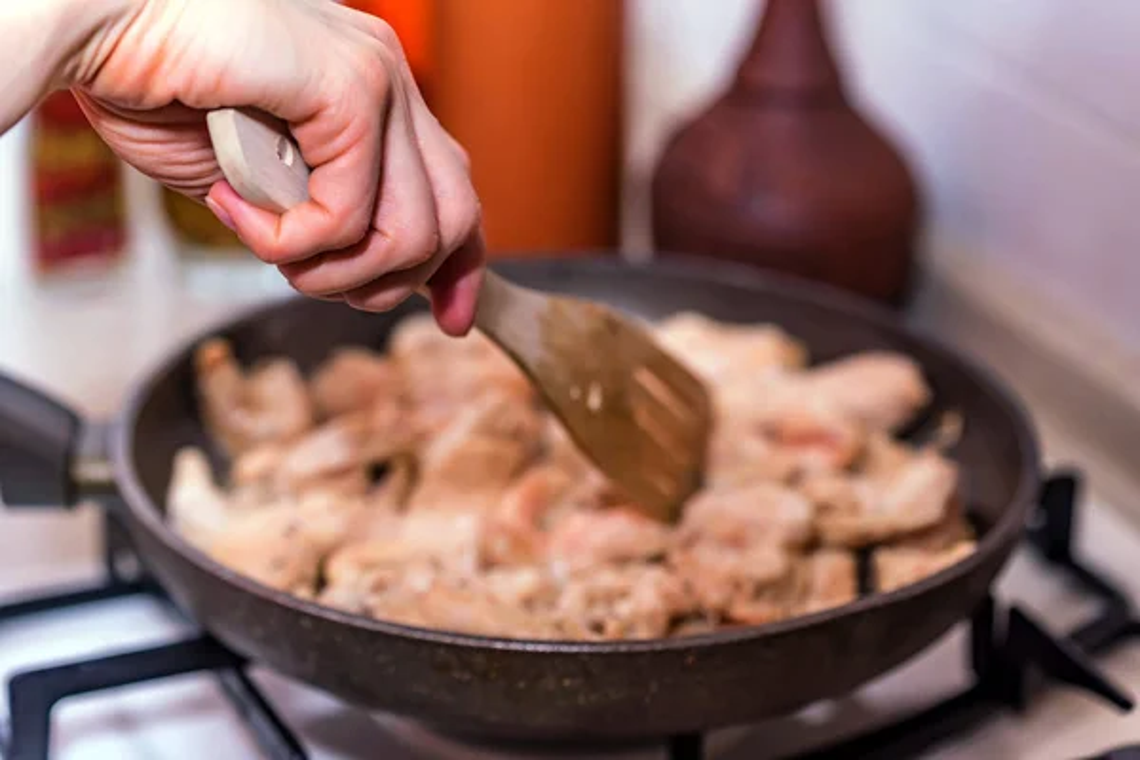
Tell me the depth offset from the raw chicken piece at pixel 460,612 to point 398,339. 18.8 centimeters.
Tell me the depth offset from the nonstick pan interior at pixel 593,671 to point 1080,8. 27.4 centimeters.
Tell me the depth offset from point 154,124 to point 38,424. 17.0 centimeters.
Report the point-to-point distance between the nonstick pan interior at pixel 593,671 and the raw chicken piece at pixel 460,612. 6.2 centimeters.
From the camera, how far is the wooden spatula at pixel 542,341? 67.2 centimeters.
